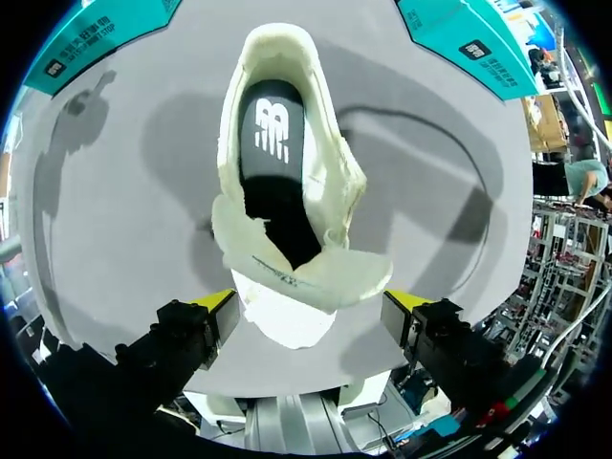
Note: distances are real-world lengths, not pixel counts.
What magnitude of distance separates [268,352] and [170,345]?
0.760 feet

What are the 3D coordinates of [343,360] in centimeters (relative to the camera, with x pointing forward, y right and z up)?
(26.2, 5.3, -22.1)

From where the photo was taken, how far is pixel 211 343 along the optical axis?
0.230 ft

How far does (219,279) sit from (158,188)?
4.99 inches

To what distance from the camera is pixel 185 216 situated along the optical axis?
0.19 meters

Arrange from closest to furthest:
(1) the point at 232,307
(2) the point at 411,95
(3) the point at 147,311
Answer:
(1) the point at 232,307 < (3) the point at 147,311 < (2) the point at 411,95

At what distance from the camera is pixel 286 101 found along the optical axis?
0.513 ft

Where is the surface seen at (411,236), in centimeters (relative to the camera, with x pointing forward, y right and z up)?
(25.1, 13.8, -2.2)

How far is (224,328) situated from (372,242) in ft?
0.65

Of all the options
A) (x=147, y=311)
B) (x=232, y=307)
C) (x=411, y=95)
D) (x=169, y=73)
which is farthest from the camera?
(x=411, y=95)

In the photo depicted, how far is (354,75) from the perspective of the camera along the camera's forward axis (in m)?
0.20

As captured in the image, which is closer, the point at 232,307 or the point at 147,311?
the point at 232,307

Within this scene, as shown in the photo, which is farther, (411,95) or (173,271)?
(411,95)

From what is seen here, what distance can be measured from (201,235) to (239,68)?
0.17m

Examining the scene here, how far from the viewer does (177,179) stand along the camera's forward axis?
0.18 metres

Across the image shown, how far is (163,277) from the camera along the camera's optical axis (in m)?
0.19

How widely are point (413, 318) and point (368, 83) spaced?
0.853ft

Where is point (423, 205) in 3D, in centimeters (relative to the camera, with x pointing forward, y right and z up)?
(24.9, 15.6, 2.1)

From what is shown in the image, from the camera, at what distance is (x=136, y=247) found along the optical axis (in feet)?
0.59

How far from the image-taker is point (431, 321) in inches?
2.42

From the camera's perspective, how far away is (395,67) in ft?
0.70

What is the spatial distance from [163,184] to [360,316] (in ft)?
0.98
